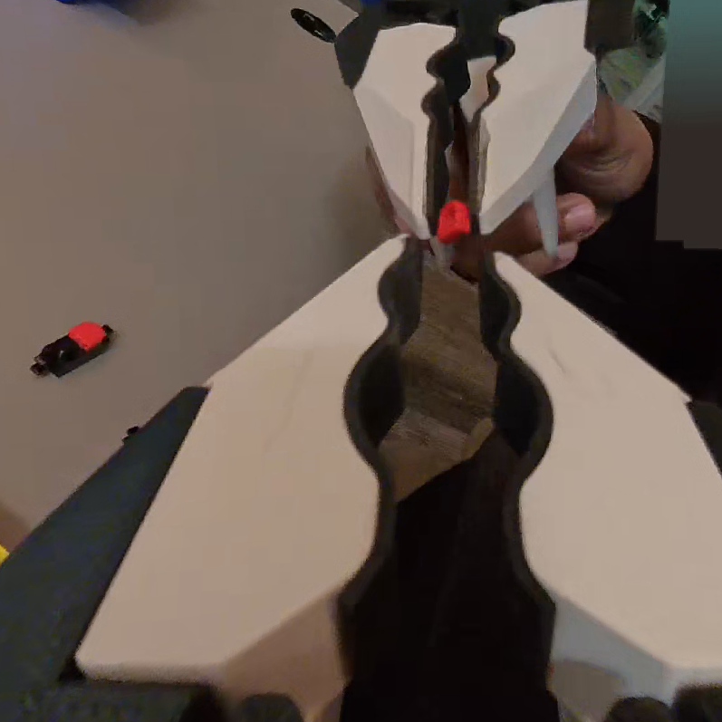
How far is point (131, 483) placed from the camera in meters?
0.087

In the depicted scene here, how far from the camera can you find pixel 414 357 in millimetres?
315

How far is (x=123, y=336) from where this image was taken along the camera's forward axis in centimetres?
24.7

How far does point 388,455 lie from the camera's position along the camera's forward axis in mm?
275

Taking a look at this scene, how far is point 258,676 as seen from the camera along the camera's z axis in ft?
0.220

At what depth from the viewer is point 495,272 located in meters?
0.122

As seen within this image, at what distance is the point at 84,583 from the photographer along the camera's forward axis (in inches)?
3.01

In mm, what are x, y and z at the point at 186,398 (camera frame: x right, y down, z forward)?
(-22, 5, 99)

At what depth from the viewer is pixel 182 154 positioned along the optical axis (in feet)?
1.066

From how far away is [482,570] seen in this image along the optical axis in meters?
0.209
